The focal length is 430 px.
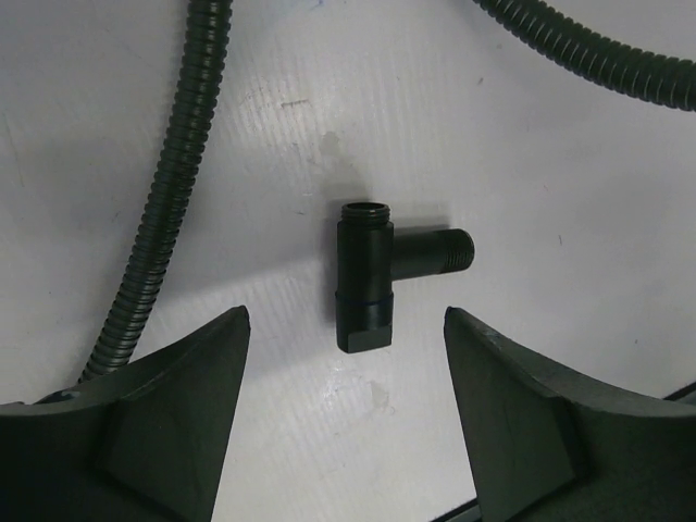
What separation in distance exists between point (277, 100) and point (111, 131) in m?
0.059

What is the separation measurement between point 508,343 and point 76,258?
14.7 cm

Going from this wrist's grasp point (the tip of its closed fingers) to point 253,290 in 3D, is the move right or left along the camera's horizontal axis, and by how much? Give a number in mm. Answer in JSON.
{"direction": "left", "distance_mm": 39}

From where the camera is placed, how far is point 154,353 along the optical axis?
0.100 meters

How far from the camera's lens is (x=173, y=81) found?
0.476ft

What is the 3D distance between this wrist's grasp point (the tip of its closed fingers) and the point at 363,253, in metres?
0.034

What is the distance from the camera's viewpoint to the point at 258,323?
18.6 cm

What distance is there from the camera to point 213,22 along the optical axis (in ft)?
0.439

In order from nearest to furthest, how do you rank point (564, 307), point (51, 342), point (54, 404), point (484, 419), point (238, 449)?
point (54, 404) → point (484, 419) → point (51, 342) → point (238, 449) → point (564, 307)

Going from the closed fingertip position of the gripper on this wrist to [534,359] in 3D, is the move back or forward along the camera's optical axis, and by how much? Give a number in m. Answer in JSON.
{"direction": "back", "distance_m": 0.052}

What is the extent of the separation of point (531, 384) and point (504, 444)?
0.020m

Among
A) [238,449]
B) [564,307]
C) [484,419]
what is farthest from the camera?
[564,307]

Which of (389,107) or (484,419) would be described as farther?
(389,107)

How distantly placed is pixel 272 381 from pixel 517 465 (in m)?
0.132

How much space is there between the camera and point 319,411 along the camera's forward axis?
0.697 ft

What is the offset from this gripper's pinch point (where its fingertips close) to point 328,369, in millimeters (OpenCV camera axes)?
(-9, 32, 57)

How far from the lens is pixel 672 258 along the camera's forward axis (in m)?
0.274

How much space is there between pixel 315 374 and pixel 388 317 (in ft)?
0.159

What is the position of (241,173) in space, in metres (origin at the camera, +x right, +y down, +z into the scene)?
(-0.042, -0.036, 0.163)

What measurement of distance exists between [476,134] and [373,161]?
0.052 m

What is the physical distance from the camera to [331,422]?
8.57 inches

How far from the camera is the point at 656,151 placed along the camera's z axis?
0.238 meters

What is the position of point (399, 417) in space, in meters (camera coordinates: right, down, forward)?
(0.027, 0.081, 0.233)

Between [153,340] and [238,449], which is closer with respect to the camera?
[153,340]

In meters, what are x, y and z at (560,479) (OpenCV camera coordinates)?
(0.034, 0.034, 0.069)

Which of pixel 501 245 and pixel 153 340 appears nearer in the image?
pixel 153 340

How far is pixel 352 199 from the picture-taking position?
183 millimetres
